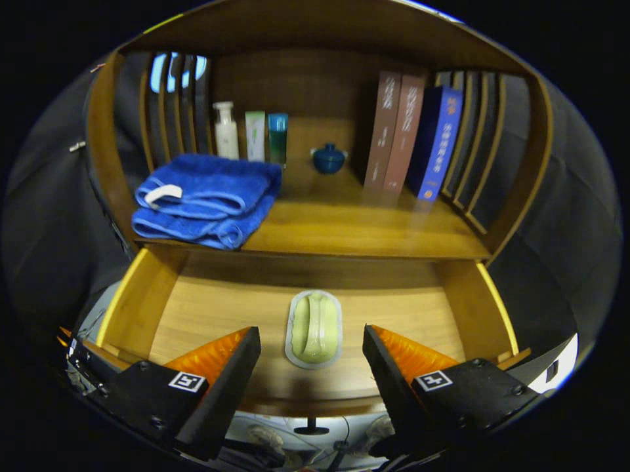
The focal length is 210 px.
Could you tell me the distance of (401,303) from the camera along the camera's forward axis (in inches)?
12.05

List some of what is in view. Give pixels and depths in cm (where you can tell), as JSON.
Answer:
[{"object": "grey oval dish", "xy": [314, 328], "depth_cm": 24.3}, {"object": "drawer", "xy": [151, 314], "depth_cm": 23.0}, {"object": "folded blue towel", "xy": [204, 200], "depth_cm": 22.9}, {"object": "white bottle", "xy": [226, 130], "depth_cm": 34.6}, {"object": "small dark blue lidded pot", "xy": [328, 159], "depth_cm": 39.3}, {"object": "small dark knob", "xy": [311, 429]}]

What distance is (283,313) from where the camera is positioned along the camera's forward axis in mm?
287

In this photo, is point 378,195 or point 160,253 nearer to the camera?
point 160,253

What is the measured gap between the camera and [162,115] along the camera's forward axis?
226 millimetres

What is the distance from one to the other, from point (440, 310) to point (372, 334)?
9.89 inches

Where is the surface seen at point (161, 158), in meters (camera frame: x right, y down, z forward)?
(-0.257, -0.154, 0.269)

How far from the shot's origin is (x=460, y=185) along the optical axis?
0.328 m

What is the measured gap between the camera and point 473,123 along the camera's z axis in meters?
0.257

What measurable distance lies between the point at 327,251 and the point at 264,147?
302 mm

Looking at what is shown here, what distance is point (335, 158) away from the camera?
15.49 inches

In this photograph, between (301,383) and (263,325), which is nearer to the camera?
(301,383)

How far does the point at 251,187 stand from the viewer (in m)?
0.249

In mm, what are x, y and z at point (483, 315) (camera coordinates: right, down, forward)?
(236, 124, 210)

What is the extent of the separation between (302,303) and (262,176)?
0.686 feet

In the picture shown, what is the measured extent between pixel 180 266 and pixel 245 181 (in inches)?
8.58

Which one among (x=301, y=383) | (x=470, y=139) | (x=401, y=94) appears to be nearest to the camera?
(x=301, y=383)

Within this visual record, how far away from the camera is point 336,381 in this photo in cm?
20.9
